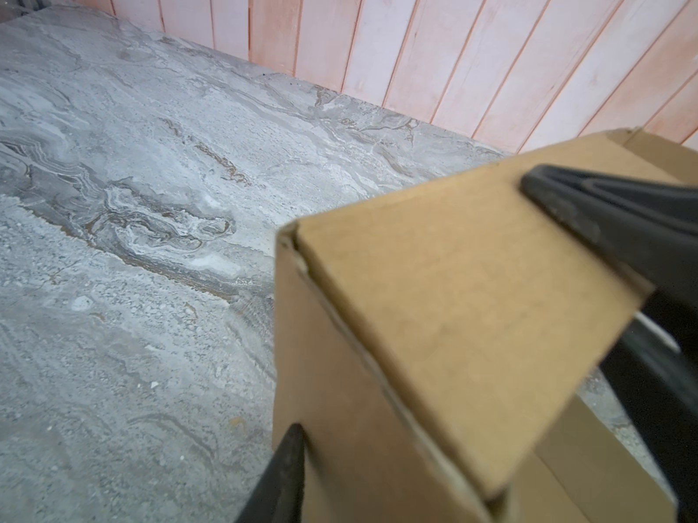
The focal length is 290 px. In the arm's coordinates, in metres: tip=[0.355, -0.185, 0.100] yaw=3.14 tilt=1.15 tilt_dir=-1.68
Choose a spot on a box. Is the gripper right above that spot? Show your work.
Box: pixel (451, 314)
Spot straight below the gripper: (303, 474)
Error right in the picture ≈ 0.009 m
Error up in the picture ≈ 0.012 m
Picture right, in the arm's axes = (cos(yaw), sin(yaw)) = (cos(3.14), sin(3.14)) = (-1.000, 0.002)
Picture up, in the arm's axes = (-sin(yaw), cos(yaw)) = (-0.002, -1.000)
Move = error right * picture right + error up * picture up = 0.009 * (-1.000, 0.002) + 0.012 * (-0.002, -1.000) = (-0.009, -0.012) m
New position = tip + move = (0.355, -0.185) + (-0.009, -0.012) = (0.346, -0.197) m
Length of the move = sqrt((-0.009)^2 + (-0.012)^2) = 0.015 m
Lined up (within 0.02 m)? 0.015 < 0.02, so yes
